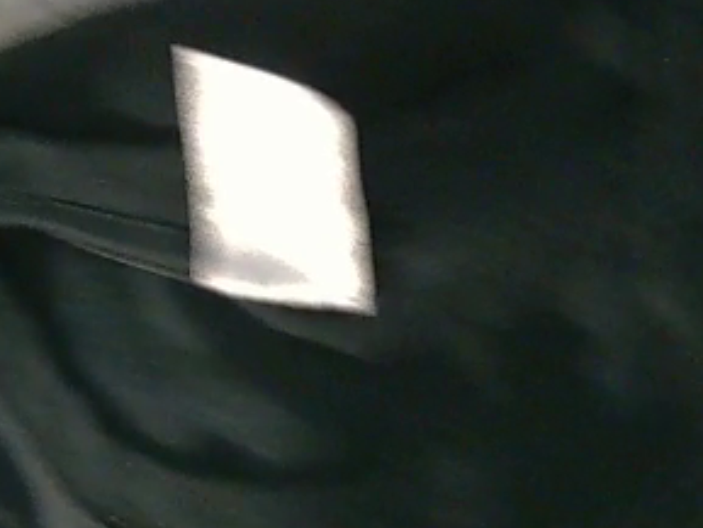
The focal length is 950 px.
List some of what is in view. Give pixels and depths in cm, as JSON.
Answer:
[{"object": "white neck label", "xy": [276, 178], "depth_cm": 17.7}]

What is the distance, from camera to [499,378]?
0.17m

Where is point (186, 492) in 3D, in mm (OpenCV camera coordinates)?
(-33, 46, 189)

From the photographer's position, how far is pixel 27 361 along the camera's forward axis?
206mm

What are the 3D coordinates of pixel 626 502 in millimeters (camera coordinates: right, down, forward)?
(45, 39, 161)

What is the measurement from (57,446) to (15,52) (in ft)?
0.28

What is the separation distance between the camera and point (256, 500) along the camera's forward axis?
0.18m

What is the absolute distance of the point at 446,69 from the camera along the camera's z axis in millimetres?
175

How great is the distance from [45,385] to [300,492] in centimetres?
6.5

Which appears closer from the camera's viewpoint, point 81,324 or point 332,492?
point 332,492

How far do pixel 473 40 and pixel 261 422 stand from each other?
82mm

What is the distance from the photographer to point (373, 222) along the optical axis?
0.17 meters

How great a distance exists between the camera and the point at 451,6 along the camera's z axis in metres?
0.18

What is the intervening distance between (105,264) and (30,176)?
2.4 centimetres

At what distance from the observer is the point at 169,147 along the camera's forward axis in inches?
7.21

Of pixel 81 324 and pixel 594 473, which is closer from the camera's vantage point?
pixel 594 473

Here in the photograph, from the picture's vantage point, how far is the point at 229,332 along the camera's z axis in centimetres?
18.4
